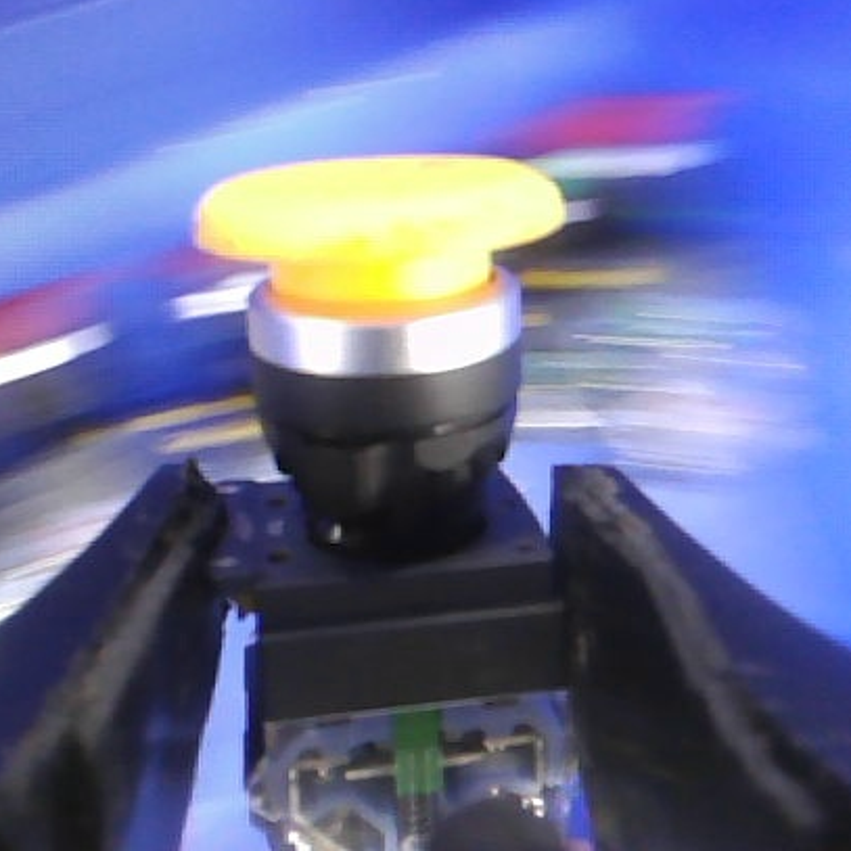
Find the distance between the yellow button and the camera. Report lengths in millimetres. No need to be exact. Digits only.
89
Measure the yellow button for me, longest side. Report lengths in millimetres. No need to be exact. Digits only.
34
